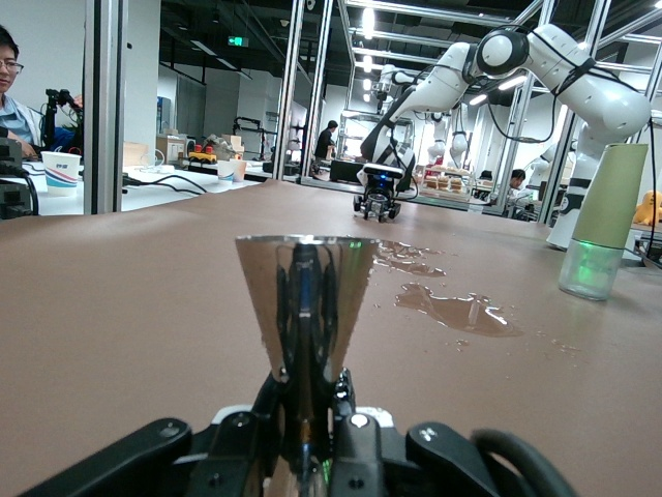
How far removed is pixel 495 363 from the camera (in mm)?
353

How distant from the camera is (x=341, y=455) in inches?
3.77

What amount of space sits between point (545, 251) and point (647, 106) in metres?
0.387

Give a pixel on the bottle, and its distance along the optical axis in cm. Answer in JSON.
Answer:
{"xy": [604, 211], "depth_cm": 58.7}

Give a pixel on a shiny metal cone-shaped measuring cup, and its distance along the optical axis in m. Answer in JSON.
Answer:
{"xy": [303, 300], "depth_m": 0.105}

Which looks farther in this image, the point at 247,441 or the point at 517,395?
the point at 517,395

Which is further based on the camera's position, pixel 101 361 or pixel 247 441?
pixel 101 361

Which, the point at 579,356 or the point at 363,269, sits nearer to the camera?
the point at 363,269

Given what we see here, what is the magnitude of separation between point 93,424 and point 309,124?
225.7 cm

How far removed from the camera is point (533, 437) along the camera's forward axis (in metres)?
0.257

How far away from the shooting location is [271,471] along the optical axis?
0.425ft

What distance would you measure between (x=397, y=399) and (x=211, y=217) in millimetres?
613

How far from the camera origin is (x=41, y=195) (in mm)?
818

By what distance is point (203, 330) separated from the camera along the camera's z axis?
1.088 feet

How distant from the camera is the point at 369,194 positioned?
1.105 meters

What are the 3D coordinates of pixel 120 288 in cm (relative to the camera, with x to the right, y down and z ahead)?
(-20.9, 3.4, 38.9)

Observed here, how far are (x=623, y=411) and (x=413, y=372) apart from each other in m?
0.163

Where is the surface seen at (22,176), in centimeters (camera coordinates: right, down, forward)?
(-43.9, -10.8, 55.9)

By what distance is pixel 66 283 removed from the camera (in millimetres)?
380
